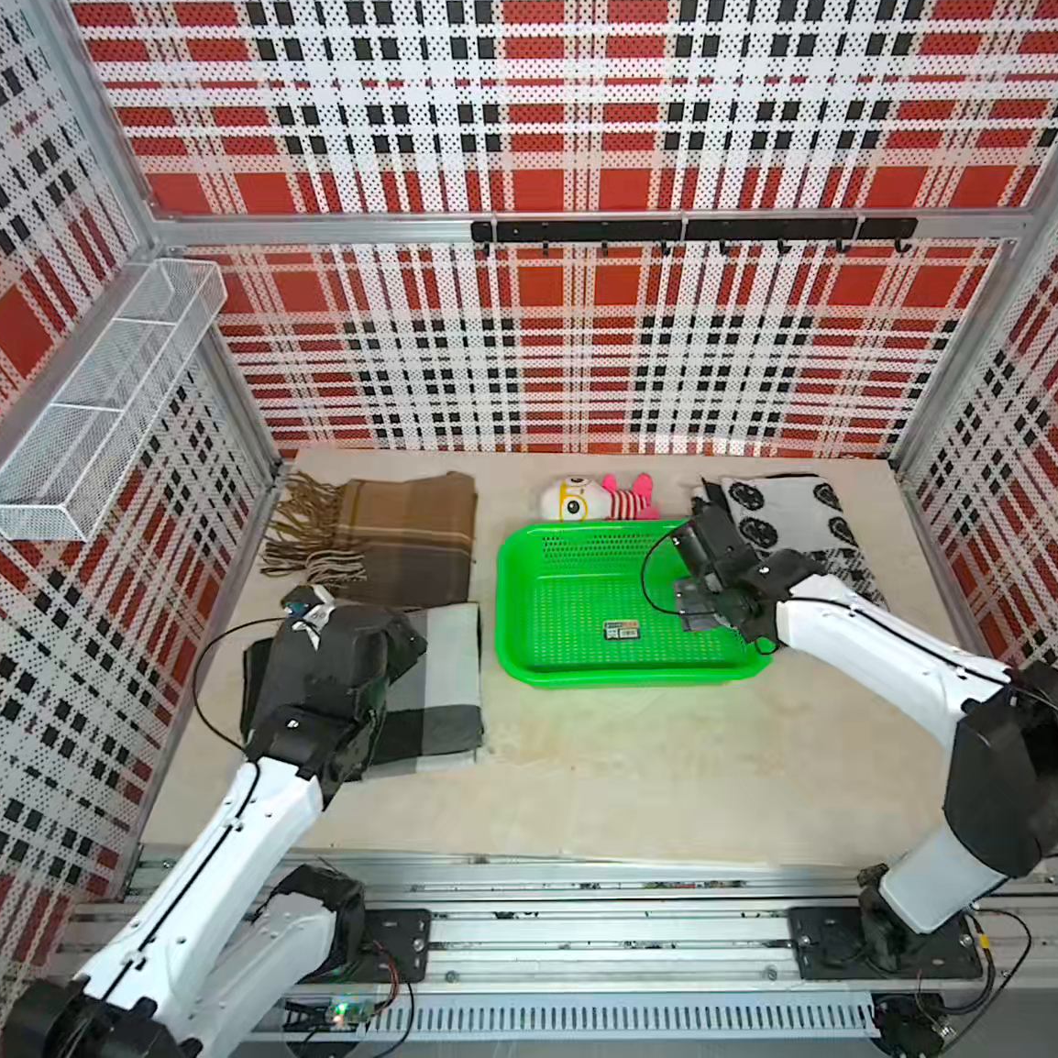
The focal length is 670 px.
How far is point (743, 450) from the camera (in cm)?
127.4
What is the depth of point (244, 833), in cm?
49.0
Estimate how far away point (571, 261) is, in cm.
98.1
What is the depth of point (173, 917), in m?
0.439
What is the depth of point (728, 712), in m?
0.929
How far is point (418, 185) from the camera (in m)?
0.887
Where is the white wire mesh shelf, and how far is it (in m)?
(43, 489), 0.690 m
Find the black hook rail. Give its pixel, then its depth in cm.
(660, 232), 90.3 cm
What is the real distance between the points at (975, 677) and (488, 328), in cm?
83.4
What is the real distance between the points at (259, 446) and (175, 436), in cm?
21.3
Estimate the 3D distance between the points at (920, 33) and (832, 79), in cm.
9.8
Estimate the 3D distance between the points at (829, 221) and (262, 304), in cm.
82.8
